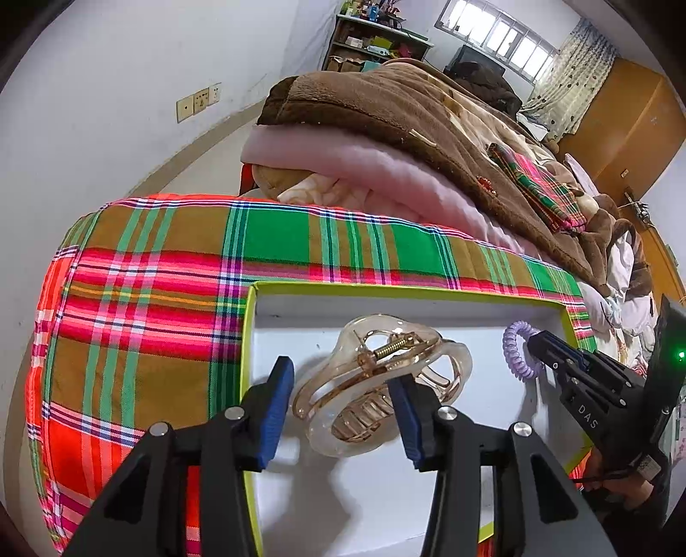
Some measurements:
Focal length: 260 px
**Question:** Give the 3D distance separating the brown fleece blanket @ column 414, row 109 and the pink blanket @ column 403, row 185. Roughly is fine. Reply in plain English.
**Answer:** Straight-line distance, the brown fleece blanket @ column 414, row 109 to the pink blanket @ column 403, row 185: 7 inches.

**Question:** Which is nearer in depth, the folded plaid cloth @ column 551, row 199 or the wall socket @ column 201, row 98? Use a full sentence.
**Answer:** When the folded plaid cloth @ column 551, row 199 and the wall socket @ column 201, row 98 are compared by distance to the camera, the closer is the folded plaid cloth.

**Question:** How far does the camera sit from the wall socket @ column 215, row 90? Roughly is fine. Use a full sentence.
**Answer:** The distance from the camera to the wall socket @ column 215, row 90 is 29 inches.

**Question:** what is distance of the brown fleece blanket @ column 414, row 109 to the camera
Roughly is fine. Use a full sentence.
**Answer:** The image puts the brown fleece blanket @ column 414, row 109 at a depth of 13 inches.

